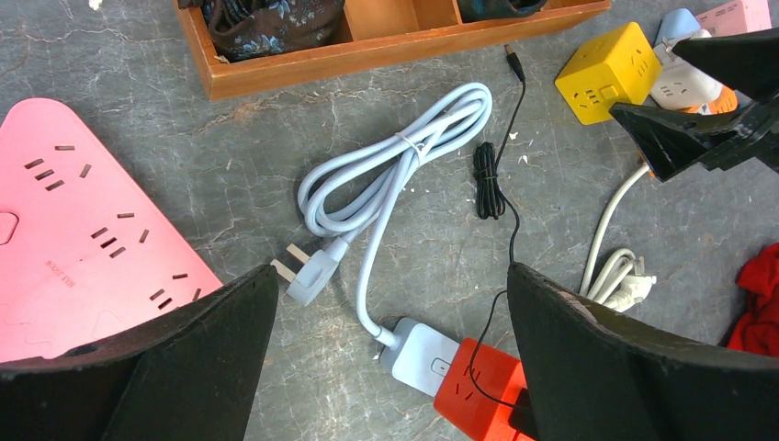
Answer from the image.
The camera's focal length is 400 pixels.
Q1. When the pink triangular power strip is spotted before the yellow socket cube at column 612, row 71 during a straight side-to-side glance across the photo, toward which side, left or right, is the glance moving?
A1. right

Q2. If I tell someone standing where the camera is to look right of the yellow socket cube at column 612, row 71 to find the pink triangular power strip, is that correct advice?
A2. no

Q3. Would `dist(the pink triangular power strip) > dist(the yellow socket cube at column 612, row 71)` evaluate to true, with dist measured from the camera?
A3. no

Q4. In image coordinates where y increases downward, which object has the smaller y value: the yellow socket cube at column 612, row 71 or the pink triangular power strip?
A4. the yellow socket cube

